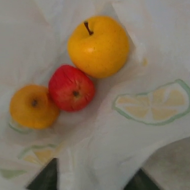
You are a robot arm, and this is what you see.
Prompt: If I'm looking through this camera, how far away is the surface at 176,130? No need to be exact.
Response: The surface at 176,130 has a depth from the camera of 20 centimetres.

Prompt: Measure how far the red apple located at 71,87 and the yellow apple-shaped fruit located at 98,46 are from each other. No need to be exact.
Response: The distance of the red apple located at 71,87 from the yellow apple-shaped fruit located at 98,46 is about 6 centimetres.

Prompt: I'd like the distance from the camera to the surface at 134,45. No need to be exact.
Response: The estimated depth of the surface at 134,45 from the camera is 26 centimetres.

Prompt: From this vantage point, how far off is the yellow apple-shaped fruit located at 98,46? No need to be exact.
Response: Measured from the camera, the yellow apple-shaped fruit located at 98,46 is 24 centimetres away.

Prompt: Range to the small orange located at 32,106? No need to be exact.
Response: The small orange located at 32,106 sits 26 centimetres from the camera.

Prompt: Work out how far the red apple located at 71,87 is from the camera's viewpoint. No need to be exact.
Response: The range from the camera to the red apple located at 71,87 is 25 centimetres.

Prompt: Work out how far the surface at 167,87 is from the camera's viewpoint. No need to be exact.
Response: Looking through the camera, the surface at 167,87 is about 22 centimetres away.

